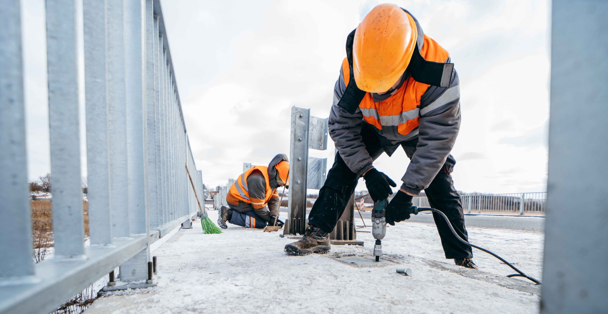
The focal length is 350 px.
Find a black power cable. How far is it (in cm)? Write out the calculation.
Location: (479, 248)
Edge pixels: (412, 206), (539, 284)
Span in pixels = √((539 − 412)² + (284 − 206)²) = 149 px
Physical span ≈ 66.2 cm
Distance = focal length × physical span ÷ span in pixels = 350 × 66.2 ÷ 149 = 155.5 cm
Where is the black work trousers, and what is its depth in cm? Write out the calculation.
Location: (433, 193)
Edge pixels: (325, 181), (463, 213)
Span in pixels = √((463 − 325)² + (213 − 181)²) = 142 px
Physical span ≈ 70.3 cm
Distance = focal length × physical span ÷ span in pixels = 350 × 70.3 ÷ 142 = 173.3 cm
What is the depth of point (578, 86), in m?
0.615
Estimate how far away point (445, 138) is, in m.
1.471
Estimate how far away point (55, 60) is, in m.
0.754
